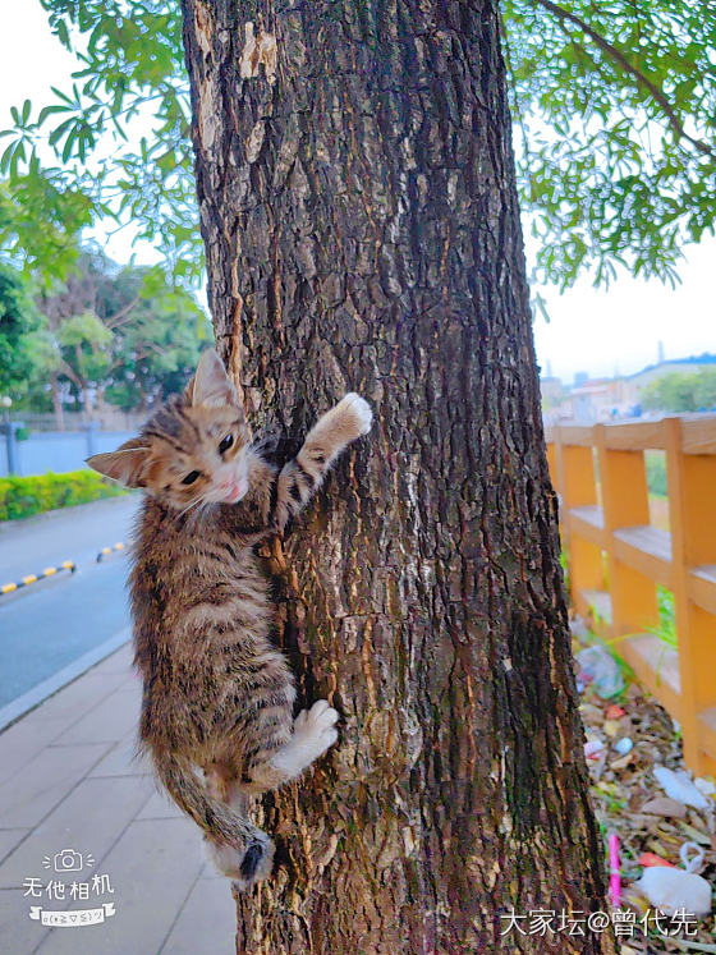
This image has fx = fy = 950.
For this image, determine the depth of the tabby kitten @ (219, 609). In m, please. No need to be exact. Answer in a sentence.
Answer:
I'd estimate 0.56m.
